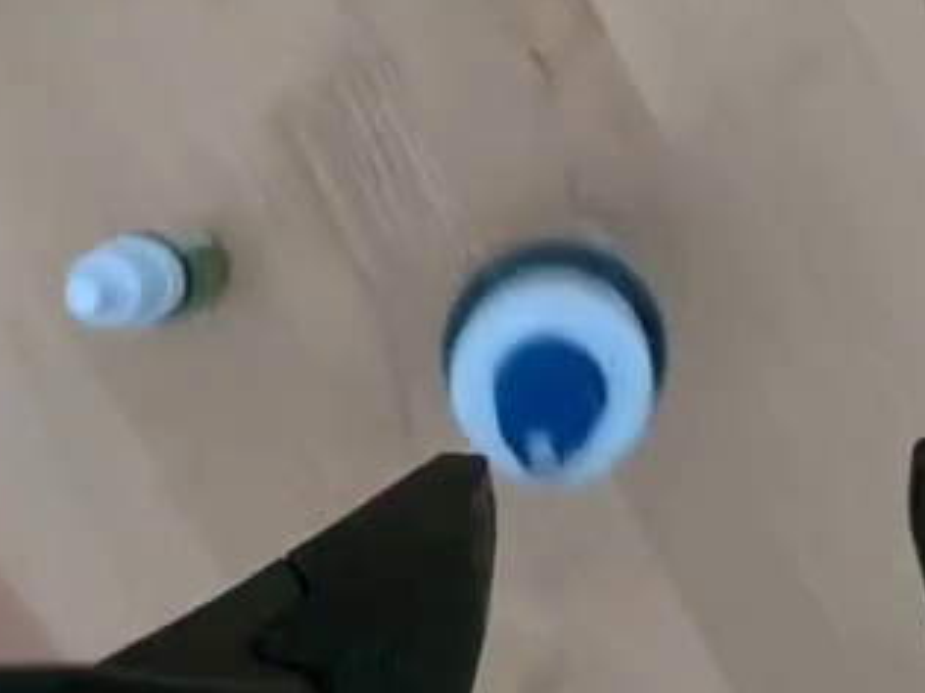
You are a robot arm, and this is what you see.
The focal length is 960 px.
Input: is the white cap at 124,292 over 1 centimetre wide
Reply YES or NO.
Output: YES
